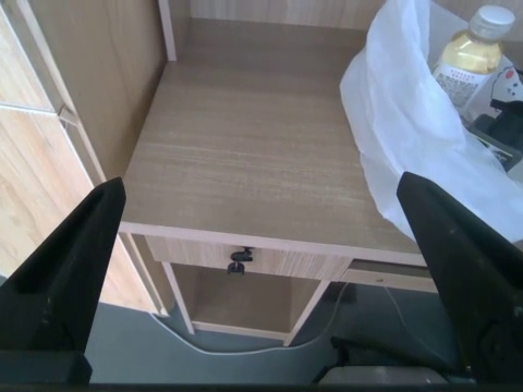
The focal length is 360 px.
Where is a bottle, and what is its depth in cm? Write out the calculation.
Location: (472, 54)
Opposite edges: (452, 39), (495, 69)
Size in the image = sqrt((495 - 452)**2 + (69 - 39)**2) = 52 px
Real size ~ 5.9 cm
Distance from the camera = focal length * real size / size in the image = 360 * 5.9 / 52 = 40.8 cm
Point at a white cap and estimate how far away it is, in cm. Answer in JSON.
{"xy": [491, 22], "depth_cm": 38.9}
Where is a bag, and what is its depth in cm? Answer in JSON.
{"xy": [414, 139], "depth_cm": 40.8}
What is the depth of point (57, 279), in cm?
8.7
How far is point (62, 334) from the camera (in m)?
0.085
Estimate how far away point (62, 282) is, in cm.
8.6
